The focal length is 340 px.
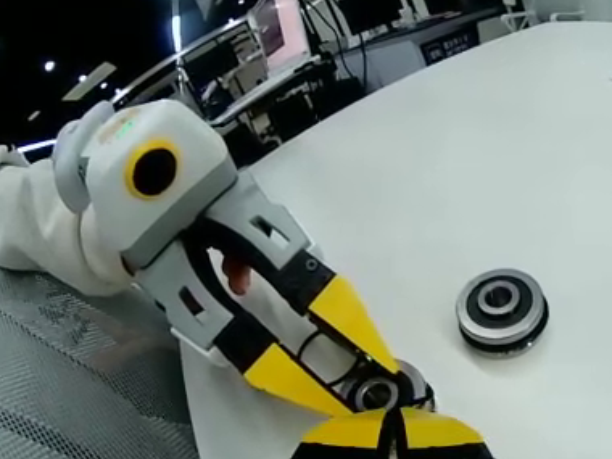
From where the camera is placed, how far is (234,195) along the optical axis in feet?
0.526

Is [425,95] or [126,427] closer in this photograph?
[126,427]

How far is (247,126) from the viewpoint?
141.12 inches

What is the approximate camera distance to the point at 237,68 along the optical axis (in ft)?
11.961

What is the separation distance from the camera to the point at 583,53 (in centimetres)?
38.0

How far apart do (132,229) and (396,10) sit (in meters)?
2.894

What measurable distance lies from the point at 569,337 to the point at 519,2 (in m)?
2.560

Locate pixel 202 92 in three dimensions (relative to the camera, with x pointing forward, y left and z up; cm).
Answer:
(353.1, 123.0, 152.4)

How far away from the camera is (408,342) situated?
0.163 metres

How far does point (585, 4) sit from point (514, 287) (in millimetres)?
2297

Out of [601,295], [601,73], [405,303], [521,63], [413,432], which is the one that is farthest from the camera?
[521,63]

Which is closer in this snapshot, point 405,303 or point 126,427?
point 405,303

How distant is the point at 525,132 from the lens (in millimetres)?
265

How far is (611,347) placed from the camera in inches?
3.75

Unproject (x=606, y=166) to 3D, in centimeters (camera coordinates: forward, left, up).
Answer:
(17.5, -21.4, 5.2)

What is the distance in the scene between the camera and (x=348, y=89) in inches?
98.59

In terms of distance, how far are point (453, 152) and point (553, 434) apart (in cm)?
26.9

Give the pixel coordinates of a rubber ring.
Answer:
(504, 339)
